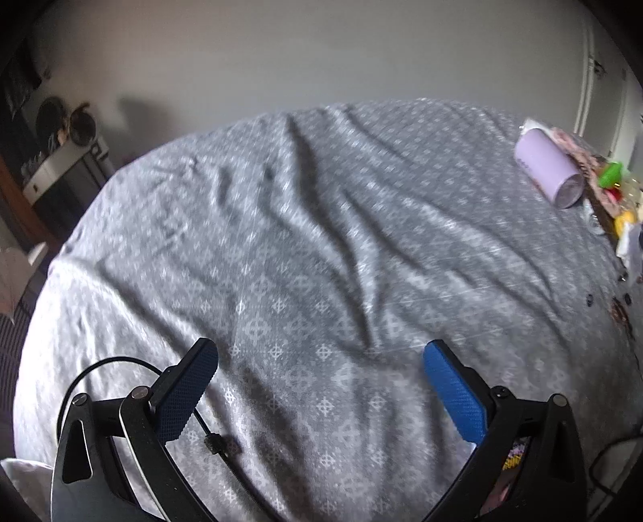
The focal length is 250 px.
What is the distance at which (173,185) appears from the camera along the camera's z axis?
365mm

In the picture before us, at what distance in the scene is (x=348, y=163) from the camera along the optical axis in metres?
0.323

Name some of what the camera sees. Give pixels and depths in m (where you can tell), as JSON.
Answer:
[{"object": "grey patterned cloth", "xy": [322, 241], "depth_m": 0.233}, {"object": "black cable", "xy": [120, 359]}, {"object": "lilac cylindrical can", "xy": [551, 169]}]

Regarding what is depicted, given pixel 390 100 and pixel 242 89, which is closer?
pixel 390 100

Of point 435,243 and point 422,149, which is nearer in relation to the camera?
point 435,243

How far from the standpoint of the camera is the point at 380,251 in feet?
0.711

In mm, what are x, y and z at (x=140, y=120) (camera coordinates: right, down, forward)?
(-940, -768, 877)

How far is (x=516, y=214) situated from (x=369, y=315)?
22.3 cm

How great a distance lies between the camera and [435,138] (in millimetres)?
334

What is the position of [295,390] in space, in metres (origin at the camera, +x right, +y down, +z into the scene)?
(-0.016, 0.086, 0.154)

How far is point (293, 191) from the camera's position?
279 mm

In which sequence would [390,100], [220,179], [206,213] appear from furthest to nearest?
[390,100] → [220,179] → [206,213]

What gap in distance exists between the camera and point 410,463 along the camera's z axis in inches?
4.36

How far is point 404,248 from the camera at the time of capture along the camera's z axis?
221 millimetres

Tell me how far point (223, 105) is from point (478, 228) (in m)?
1.155

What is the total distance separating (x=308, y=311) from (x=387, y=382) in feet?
0.268

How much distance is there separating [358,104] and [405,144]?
8.08 inches

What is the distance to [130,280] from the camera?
240mm
